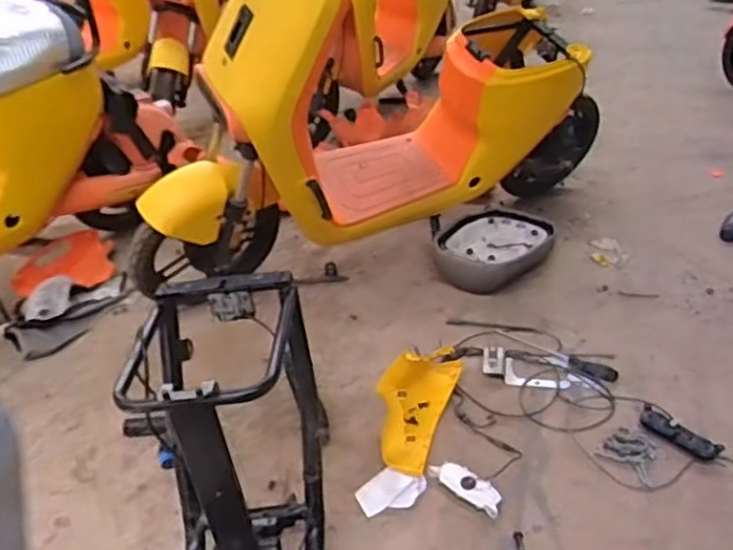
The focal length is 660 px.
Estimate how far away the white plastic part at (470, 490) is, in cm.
121.2
